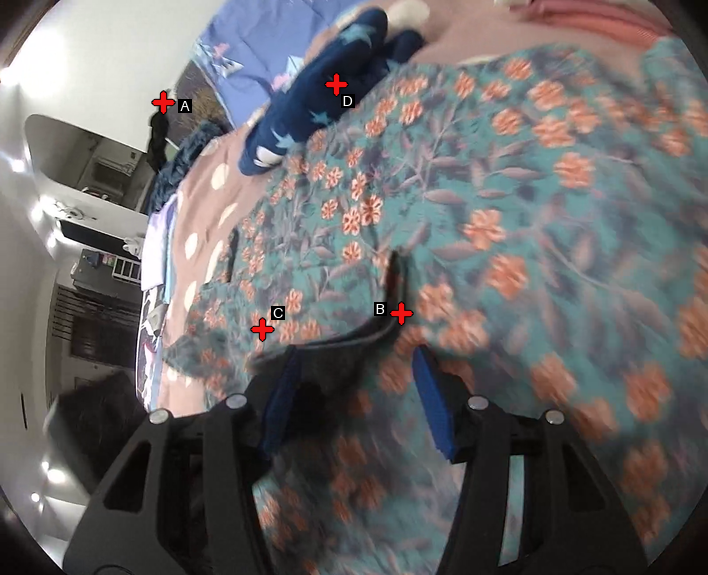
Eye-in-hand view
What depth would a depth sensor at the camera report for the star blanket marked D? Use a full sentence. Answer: Seen from the camera, the star blanket marked D lies at a depth of 22.2 centimetres.
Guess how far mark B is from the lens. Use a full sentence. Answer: The picture puts mark B at a depth of 13.4 centimetres.
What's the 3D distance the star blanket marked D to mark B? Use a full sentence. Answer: In the real scene, the star blanket marked D and mark B are separated by 23.6 centimetres, point to point.
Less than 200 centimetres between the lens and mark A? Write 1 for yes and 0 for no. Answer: 1
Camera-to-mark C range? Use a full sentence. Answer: Measured from the camera, mark C is 22.4 centimetres away.
